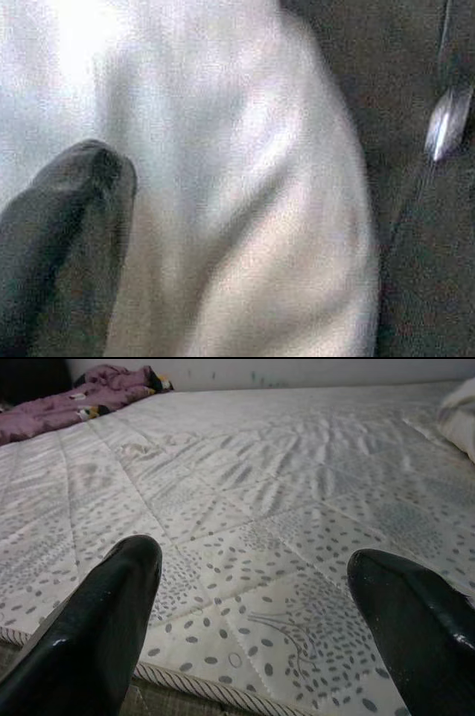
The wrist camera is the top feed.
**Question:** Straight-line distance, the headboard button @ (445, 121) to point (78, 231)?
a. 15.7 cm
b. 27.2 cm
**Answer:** a

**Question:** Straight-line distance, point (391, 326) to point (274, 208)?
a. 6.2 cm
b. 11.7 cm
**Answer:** a

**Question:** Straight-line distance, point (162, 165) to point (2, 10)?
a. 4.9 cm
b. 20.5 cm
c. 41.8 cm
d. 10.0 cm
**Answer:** a

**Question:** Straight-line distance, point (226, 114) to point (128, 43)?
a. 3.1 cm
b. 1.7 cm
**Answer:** a

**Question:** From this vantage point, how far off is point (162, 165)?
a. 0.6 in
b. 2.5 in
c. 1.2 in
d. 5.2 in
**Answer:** d

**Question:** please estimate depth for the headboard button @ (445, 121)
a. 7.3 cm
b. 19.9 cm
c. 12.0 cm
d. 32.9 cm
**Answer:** b

